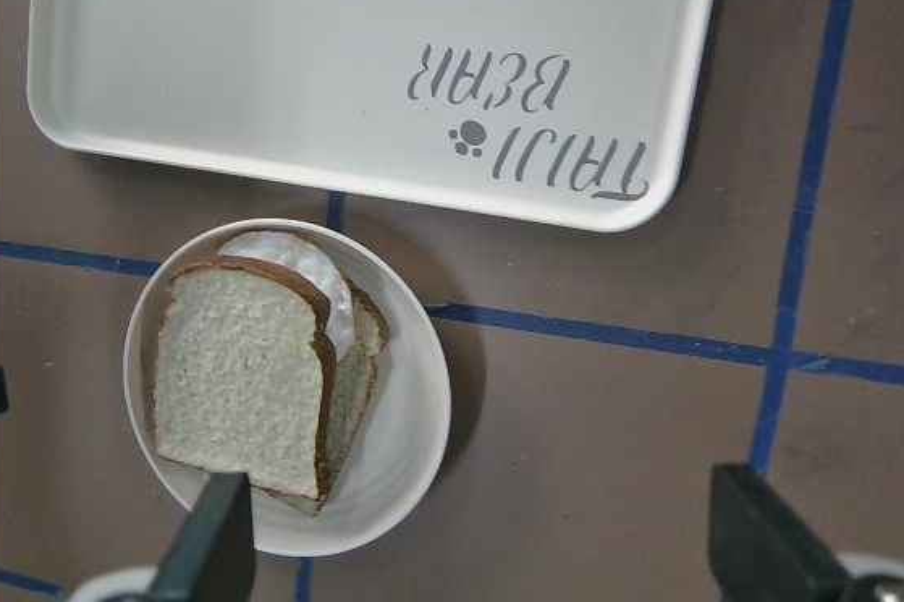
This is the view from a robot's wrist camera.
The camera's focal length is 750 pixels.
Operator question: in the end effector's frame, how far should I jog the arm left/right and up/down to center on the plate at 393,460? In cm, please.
left by 2.8 cm; down by 11.6 cm
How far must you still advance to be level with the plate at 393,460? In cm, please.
26.7 cm
